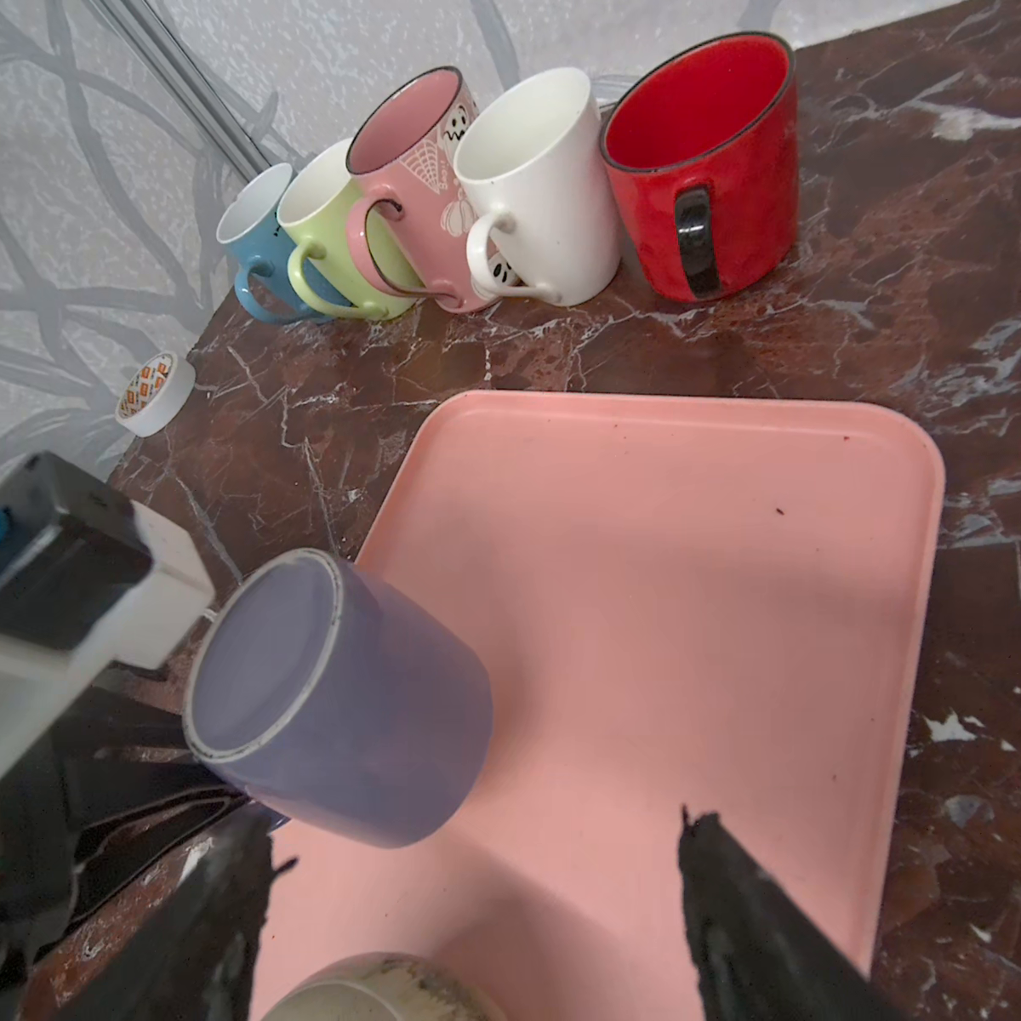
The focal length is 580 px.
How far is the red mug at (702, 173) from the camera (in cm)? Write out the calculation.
Actual span ≈ 12.6 cm
Edge pixels: (693, 48), (711, 298)
Span in pixels = √((711 - 693)² + (298 - 48)²) = 251 px
Depth = focal length · actual span / span in pixels = 580 · 12.6 / 251 = 29.1 cm
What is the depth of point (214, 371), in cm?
60.8
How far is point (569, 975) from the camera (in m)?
0.212
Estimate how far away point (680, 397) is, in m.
0.291
